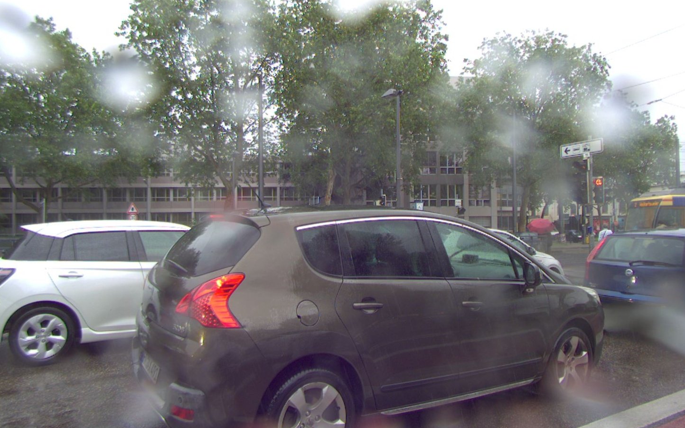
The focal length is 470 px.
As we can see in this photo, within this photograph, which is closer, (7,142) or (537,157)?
(7,142)

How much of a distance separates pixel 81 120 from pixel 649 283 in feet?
158

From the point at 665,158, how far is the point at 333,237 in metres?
81.3

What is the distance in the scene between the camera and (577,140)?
16.7m

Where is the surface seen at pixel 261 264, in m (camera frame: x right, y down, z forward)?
(-0.48, 0.28, 2.71)

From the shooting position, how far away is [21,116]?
133 feet

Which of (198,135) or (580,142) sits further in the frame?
(198,135)

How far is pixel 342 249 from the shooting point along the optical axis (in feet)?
10.1

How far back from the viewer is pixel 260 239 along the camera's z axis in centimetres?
277

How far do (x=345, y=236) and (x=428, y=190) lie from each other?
59.0 metres

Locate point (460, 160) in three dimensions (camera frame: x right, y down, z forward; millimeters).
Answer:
(14020, -6145, 56907)

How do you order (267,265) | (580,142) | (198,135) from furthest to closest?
1. (198,135)
2. (580,142)
3. (267,265)

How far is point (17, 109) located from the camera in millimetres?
40769

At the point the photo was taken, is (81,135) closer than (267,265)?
No

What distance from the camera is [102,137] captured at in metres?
49.9

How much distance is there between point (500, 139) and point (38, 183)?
2153 inches

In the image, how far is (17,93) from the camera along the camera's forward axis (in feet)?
132

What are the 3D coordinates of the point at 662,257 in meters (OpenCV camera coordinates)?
(4.08, 0.54, 6.23)

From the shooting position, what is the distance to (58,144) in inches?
1696

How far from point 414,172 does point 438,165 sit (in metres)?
11.4

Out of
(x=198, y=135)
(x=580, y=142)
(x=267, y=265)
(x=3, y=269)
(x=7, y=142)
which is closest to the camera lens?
(x=267, y=265)

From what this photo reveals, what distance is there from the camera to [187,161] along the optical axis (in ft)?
122

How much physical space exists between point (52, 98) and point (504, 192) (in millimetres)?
53522
